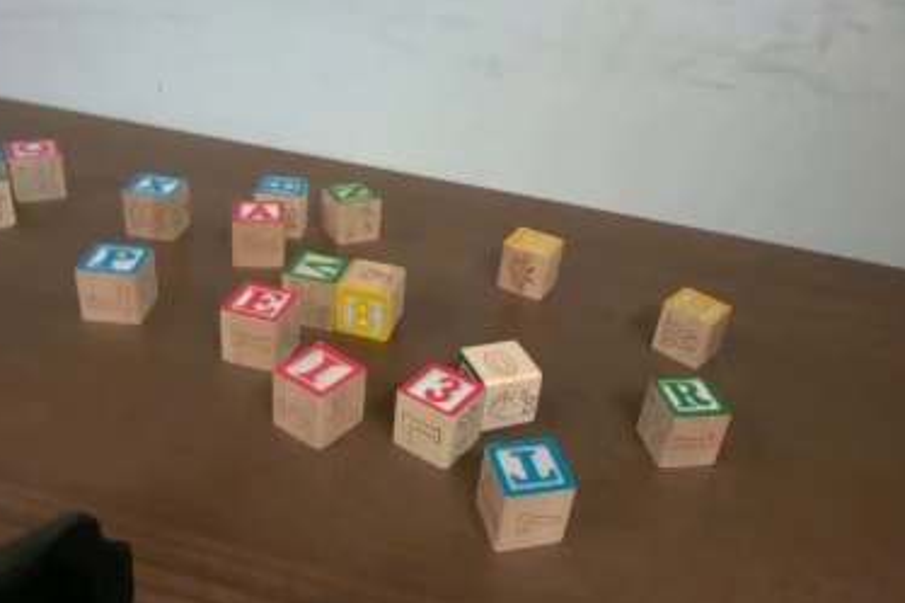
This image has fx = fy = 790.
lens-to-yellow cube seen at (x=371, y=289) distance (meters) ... 0.42
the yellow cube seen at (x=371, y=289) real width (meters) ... 0.04
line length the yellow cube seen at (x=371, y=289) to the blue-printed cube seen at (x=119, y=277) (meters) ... 0.13
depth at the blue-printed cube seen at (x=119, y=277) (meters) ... 0.40
